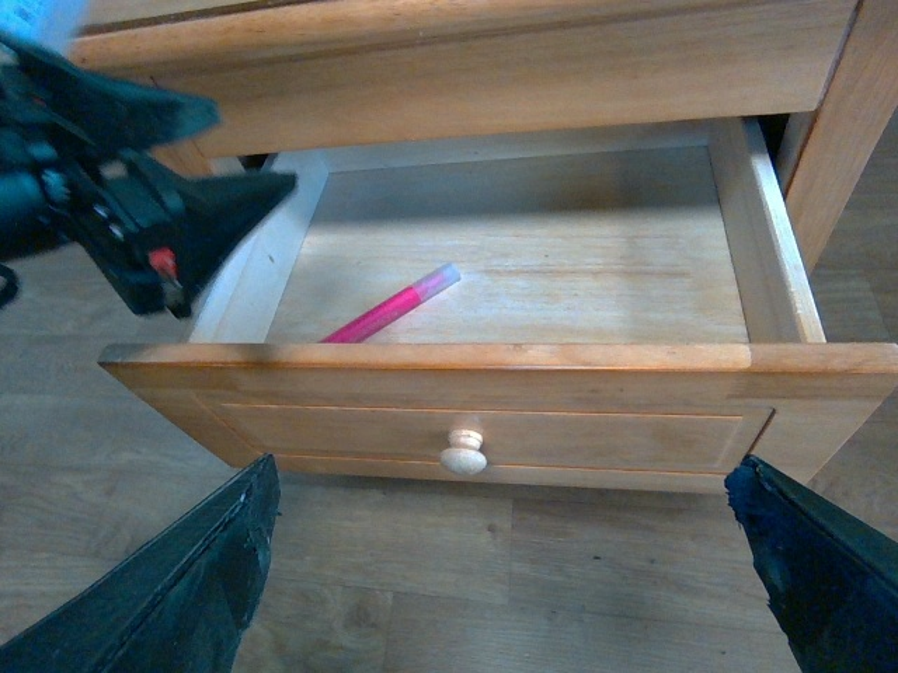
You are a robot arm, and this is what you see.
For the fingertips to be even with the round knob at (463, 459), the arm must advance 5.8 inches.
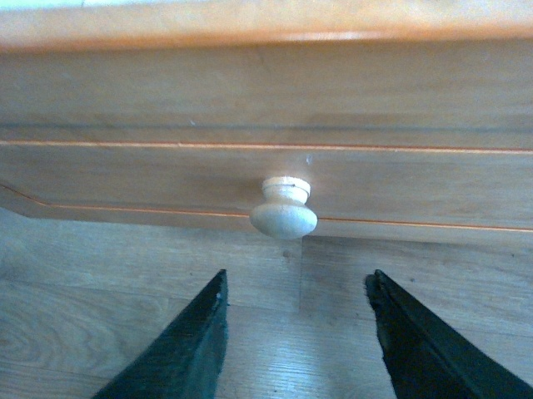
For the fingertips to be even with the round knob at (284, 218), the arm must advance 0.2 inches.
